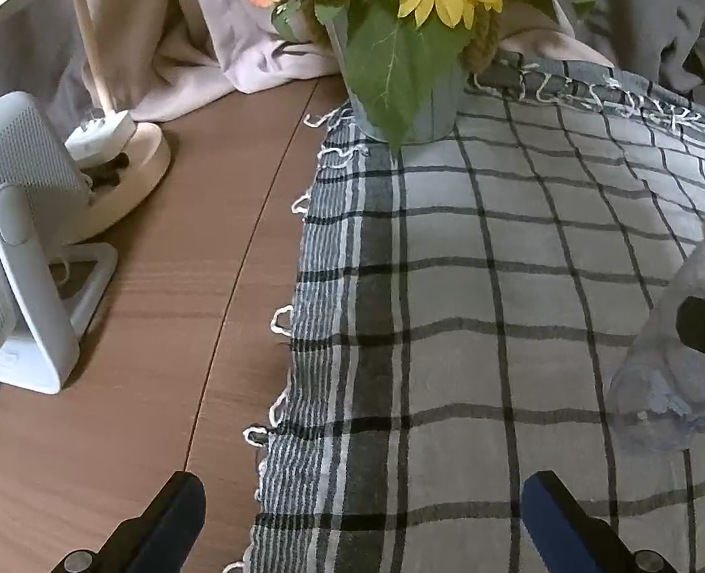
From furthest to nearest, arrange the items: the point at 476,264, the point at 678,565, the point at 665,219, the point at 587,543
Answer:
the point at 665,219
the point at 476,264
the point at 678,565
the point at 587,543

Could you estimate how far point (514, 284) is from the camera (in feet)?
0.858

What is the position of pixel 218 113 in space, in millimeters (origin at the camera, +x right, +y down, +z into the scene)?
(-166, -222, 473)

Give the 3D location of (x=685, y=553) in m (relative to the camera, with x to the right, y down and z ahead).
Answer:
(0.191, 0.139, 0.141)

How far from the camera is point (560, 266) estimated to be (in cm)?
26.9

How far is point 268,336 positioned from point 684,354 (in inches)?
9.05

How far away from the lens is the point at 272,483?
0.199 m

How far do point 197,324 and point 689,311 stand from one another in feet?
0.916

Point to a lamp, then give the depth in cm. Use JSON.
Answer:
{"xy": [110, 157], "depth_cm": 36.6}

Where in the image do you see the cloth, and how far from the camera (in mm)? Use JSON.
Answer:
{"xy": [470, 375], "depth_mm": 225}

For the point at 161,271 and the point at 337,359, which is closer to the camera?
the point at 337,359

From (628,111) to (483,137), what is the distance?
0.756 ft

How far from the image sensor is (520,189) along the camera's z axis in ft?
1.054

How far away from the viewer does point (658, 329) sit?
0.149 m

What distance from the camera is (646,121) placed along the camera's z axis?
400 mm

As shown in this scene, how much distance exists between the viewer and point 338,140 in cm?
38.6

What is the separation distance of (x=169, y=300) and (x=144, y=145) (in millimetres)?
204

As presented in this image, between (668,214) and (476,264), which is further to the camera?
(668,214)

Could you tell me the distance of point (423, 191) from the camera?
326 mm
